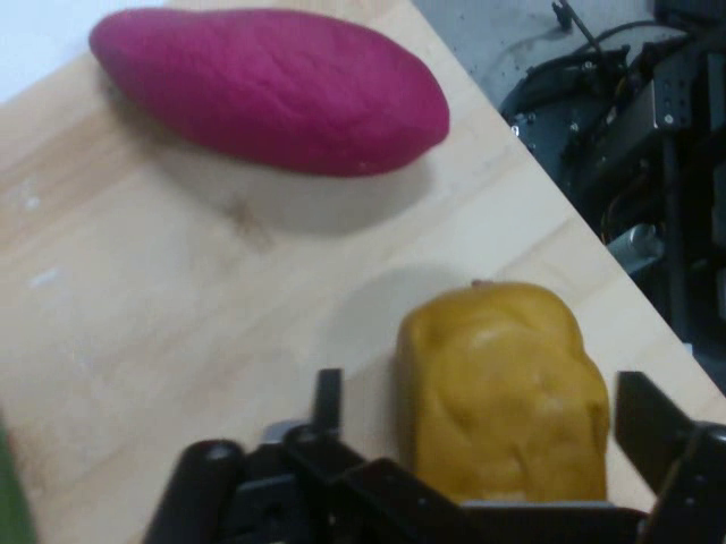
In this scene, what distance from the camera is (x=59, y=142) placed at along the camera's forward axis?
228 mm

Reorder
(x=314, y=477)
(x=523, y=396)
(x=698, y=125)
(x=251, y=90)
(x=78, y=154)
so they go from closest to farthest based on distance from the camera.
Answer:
(x=314, y=477), (x=523, y=396), (x=251, y=90), (x=78, y=154), (x=698, y=125)

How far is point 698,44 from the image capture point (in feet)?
1.786

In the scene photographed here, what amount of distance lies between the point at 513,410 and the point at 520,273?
3.42 inches

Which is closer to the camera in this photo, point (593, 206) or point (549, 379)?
point (549, 379)

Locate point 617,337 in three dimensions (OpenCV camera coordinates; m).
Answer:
(0.083, 0.022, 0.225)

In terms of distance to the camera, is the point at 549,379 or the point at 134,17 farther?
the point at 134,17

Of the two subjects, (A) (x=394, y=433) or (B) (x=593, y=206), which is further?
(B) (x=593, y=206)

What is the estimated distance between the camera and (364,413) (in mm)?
215

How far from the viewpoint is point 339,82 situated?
195 mm

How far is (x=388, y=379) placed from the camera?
0.714 feet

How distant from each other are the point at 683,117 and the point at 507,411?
1.524 ft

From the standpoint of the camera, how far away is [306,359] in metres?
0.218

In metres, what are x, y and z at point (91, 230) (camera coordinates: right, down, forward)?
(-0.088, -0.013, 0.222)

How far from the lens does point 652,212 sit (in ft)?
1.878

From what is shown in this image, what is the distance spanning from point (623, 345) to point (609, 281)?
0.070ft

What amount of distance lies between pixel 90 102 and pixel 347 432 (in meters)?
0.139

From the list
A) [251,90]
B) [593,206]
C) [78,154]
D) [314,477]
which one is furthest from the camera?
[593,206]

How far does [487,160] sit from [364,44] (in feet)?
0.205

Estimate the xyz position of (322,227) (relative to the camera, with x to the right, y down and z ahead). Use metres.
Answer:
(-0.014, -0.015, 0.228)

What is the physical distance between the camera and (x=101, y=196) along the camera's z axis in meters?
0.225

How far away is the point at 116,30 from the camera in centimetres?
21.0

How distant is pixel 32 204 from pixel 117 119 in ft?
0.128
